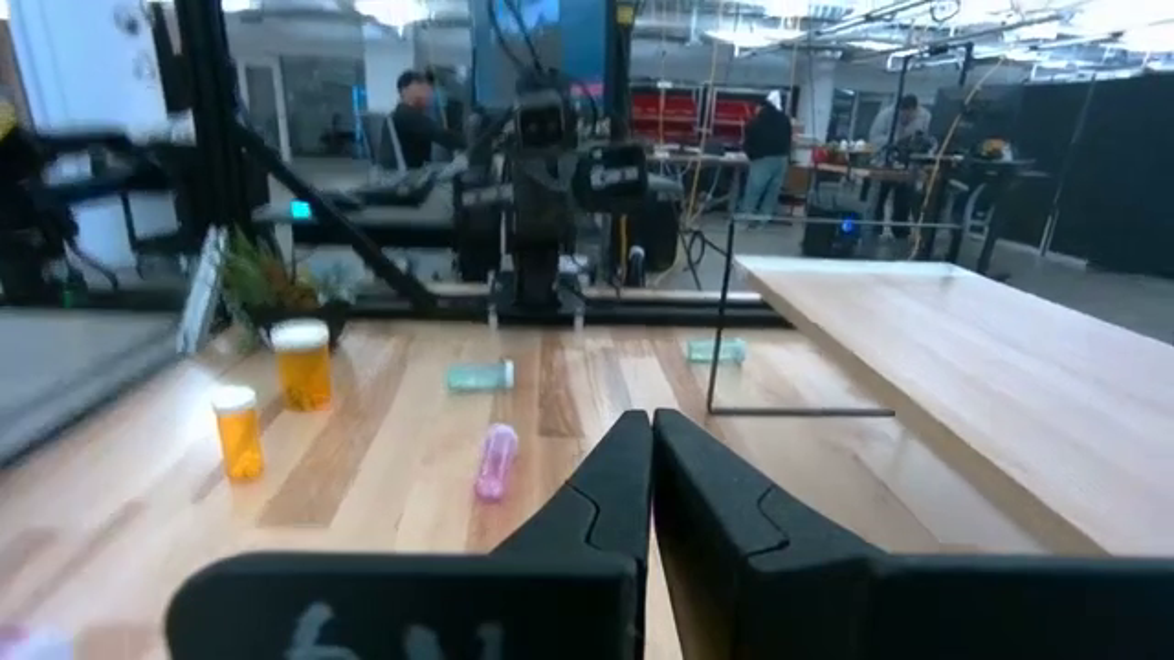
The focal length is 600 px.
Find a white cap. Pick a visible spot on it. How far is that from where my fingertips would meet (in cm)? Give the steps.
Where the fingertips would meet: at (652, 435), depth ~ 10.9 cm
White cap: at (303, 332), depth ~ 50.4 cm
Ahead = object depth - fingertip depth = 50.4 - 10.9 = 39.5 cm
Right of the fingertips ~ -25.8 cm
Down from the fingertips ~ -2.0 cm
Distance = sqrt(ahead**2 + right**2 + down**2) = sqrt(39.5**2 + (-25.8)**2 + (-2.0)**2) = 47.2 cm
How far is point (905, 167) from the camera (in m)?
4.226
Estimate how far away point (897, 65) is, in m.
4.056
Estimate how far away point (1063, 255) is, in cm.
438.1
